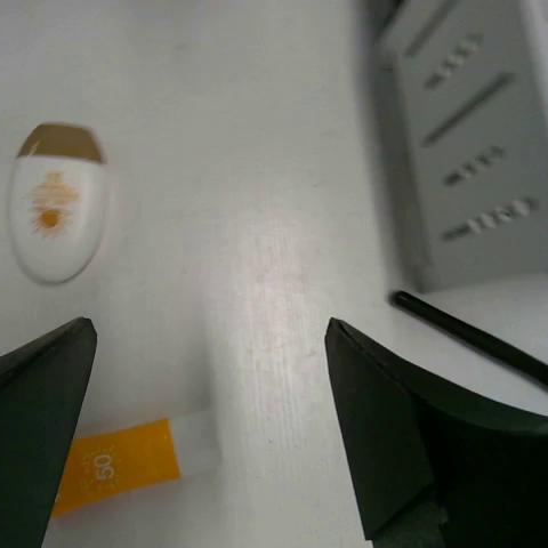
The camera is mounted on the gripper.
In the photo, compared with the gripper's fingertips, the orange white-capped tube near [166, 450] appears lower.
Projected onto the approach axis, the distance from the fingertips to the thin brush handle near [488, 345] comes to 7 cm.
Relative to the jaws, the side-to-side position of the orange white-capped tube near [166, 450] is 3 cm to the left.
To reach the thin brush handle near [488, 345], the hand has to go right.
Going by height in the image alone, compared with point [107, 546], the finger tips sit higher.
